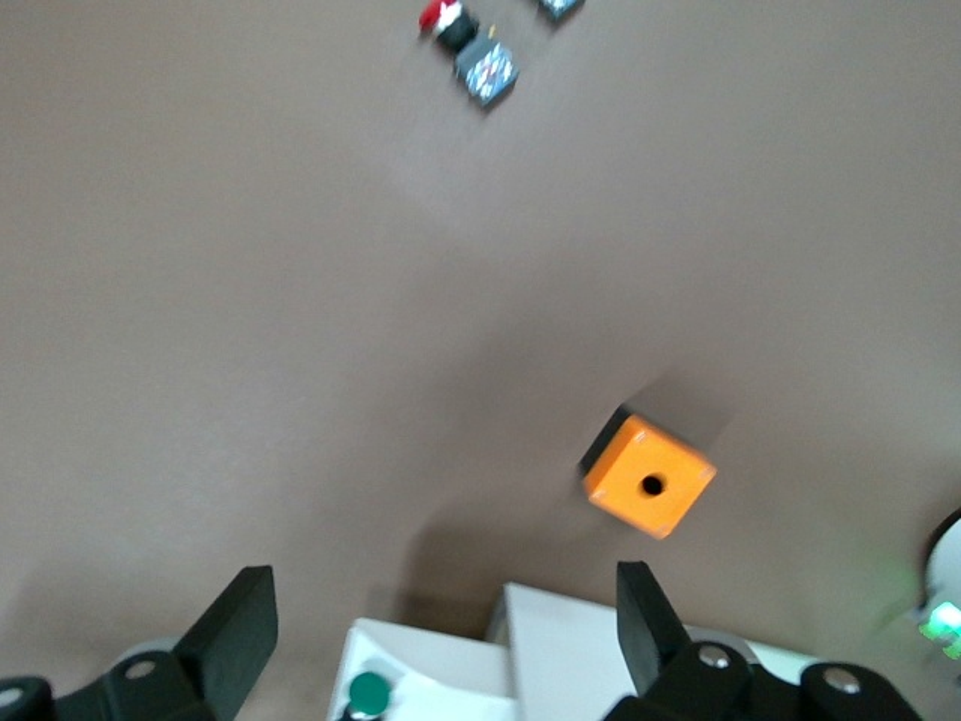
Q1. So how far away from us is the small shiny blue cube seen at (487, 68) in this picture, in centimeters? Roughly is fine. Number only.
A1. 42

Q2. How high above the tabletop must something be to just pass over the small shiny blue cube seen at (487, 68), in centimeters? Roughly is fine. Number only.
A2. 3

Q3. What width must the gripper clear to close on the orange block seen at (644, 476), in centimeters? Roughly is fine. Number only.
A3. 9

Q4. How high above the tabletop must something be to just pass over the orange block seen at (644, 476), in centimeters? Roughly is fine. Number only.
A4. 6

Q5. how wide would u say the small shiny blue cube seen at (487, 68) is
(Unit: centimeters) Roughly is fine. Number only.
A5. 4

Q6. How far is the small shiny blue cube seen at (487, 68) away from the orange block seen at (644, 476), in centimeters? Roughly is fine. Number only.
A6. 34

